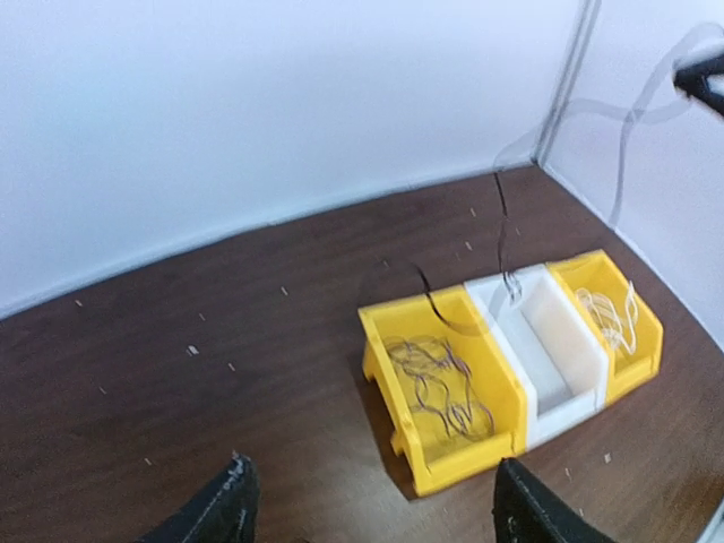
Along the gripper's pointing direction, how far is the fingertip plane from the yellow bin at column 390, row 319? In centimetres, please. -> Approx. 27.1 cm.
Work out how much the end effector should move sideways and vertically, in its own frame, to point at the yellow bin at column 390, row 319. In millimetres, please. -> The alignment correction needed for the yellow bin at column 390, row 319 in the end effector's frame is 15 mm to the right and 105 mm down.
